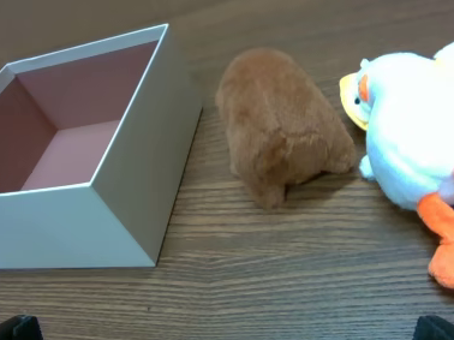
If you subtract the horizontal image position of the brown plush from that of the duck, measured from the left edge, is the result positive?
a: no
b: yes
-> b
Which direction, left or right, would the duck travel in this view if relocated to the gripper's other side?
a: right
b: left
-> b
